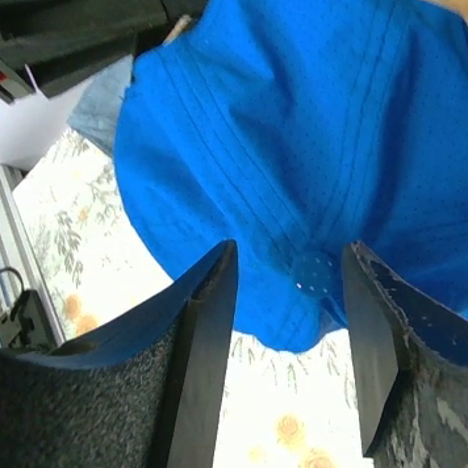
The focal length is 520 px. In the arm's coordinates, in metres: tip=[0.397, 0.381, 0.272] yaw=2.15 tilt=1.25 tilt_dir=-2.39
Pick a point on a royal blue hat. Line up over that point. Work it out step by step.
Royal blue hat: at (329, 155)
Spot straight below the gripper: (311, 258)
Offset right in the image ≈ 0.006 m
Offset up in the image ≈ 0.034 m
Image right, in the arm's axes = (cos(yaw), sin(yaw)) = (cos(2.15), sin(2.15)) = (-0.547, 0.837)
Image up, in the arm's axes = (-sin(yaw), cos(yaw)) = (-0.837, -0.547)
Move = offset right * image right + offset up * image up = 0.006 * (-0.547, 0.837) + 0.034 * (-0.837, -0.547) = (-0.032, -0.014) m
Goal = tip + move = (0.397, 0.381) + (-0.032, -0.014) = (0.365, 0.367) m
Distance to move = sqrt((-0.032)^2 + (-0.014)^2) = 0.035 m
Lined up to begin with (within 0.02 m)? 0.035 >= 0.02, so no
